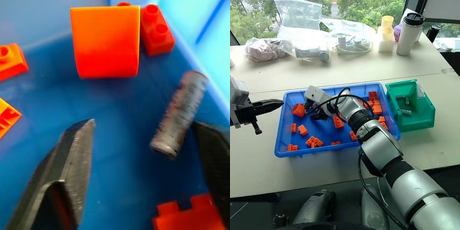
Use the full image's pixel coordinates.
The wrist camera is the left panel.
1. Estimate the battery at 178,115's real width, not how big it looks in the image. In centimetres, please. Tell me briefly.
Around 1.4 cm, I'd say.
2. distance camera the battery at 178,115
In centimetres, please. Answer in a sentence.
The camera is 9.4 cm from the battery at 178,115.
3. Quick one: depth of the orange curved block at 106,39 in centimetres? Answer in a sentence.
That's 10.0 cm.
